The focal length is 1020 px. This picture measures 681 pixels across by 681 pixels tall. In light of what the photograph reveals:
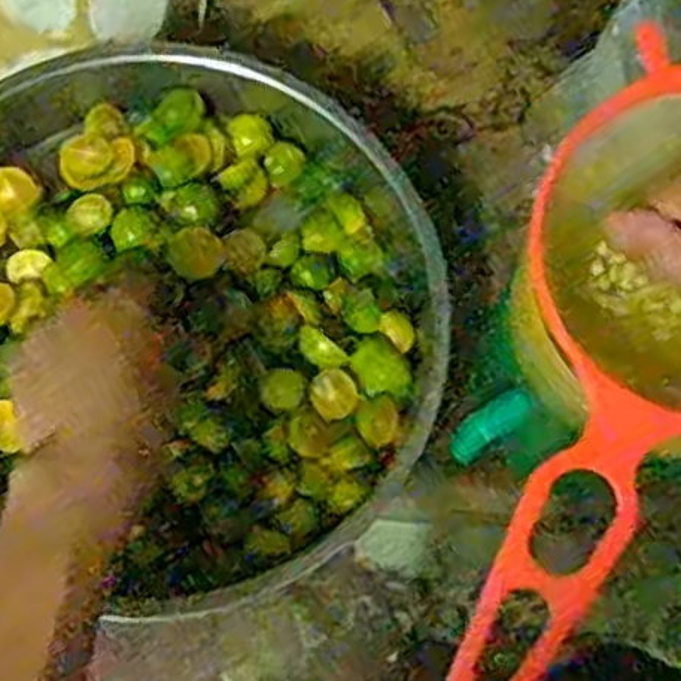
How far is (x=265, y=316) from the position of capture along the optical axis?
23.17 inches

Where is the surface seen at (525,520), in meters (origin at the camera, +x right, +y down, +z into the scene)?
(0.075, 0.074, 0.425)

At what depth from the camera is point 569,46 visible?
2.173 ft

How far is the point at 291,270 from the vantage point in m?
0.605

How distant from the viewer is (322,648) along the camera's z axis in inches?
17.90

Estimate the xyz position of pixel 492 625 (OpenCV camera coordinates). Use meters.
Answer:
(0.061, 0.116, 0.420)

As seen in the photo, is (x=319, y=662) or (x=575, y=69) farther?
(x=575, y=69)

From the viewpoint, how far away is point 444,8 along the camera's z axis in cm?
67.7

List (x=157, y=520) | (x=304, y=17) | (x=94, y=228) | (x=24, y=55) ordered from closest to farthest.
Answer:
(x=157, y=520) → (x=94, y=228) → (x=304, y=17) → (x=24, y=55)

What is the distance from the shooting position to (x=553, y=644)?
0.412 metres

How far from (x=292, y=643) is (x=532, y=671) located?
4.31 inches

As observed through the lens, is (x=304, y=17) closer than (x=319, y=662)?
No

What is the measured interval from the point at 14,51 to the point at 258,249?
319 millimetres

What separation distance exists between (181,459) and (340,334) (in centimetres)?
12.8

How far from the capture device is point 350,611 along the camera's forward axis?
46.7cm

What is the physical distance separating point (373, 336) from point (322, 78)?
188mm

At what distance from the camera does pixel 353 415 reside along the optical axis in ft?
1.940

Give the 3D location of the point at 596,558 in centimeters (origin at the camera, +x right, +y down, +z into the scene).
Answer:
(10.1, 8.7, 41.4)

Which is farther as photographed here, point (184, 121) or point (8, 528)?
point (184, 121)

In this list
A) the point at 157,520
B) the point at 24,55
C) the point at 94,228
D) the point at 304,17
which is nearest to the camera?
the point at 157,520

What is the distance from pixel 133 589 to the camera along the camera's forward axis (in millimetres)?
465

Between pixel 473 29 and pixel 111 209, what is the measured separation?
10.47 inches

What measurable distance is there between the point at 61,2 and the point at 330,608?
1.781 feet
